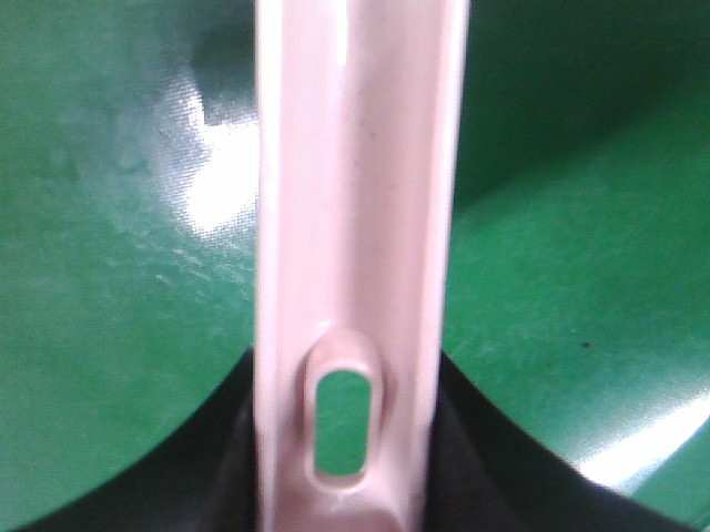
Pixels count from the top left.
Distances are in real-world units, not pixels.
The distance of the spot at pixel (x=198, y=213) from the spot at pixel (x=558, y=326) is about 0.128 m.
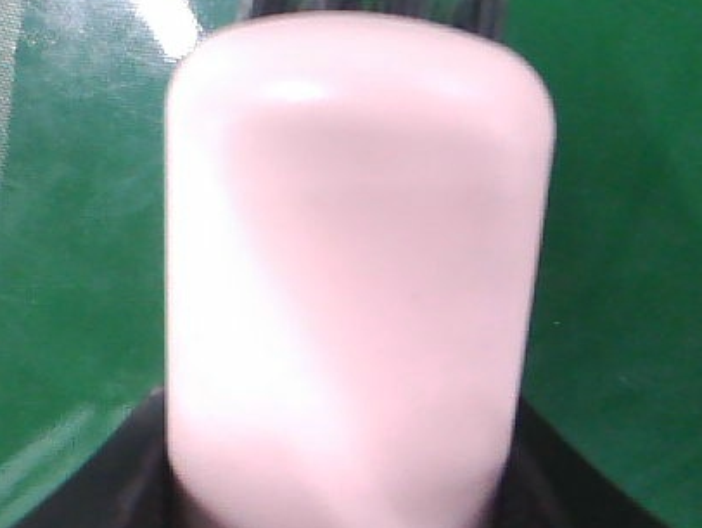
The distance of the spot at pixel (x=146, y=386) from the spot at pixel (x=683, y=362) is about 0.156 m.
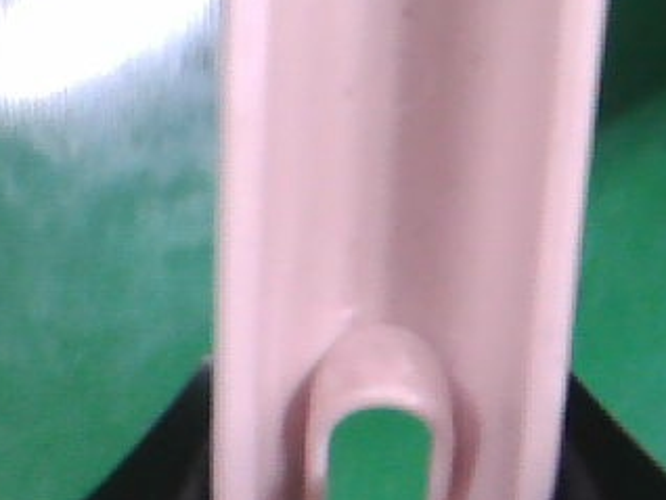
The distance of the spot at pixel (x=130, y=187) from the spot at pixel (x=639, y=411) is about 0.104 m.
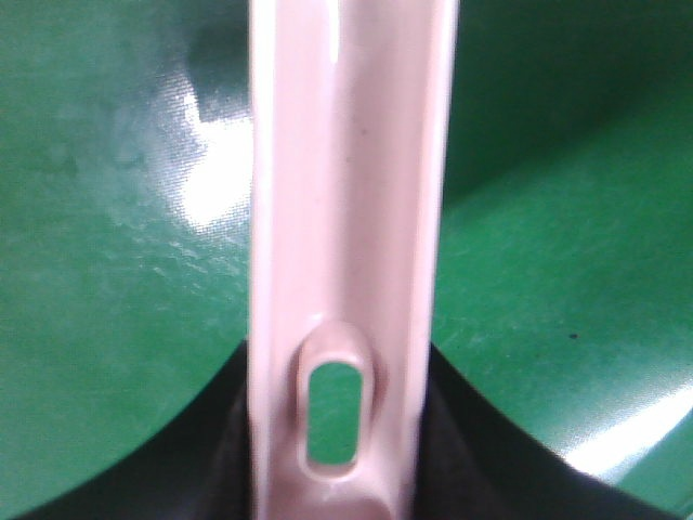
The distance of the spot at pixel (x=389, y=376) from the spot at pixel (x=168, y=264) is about 0.109 m.
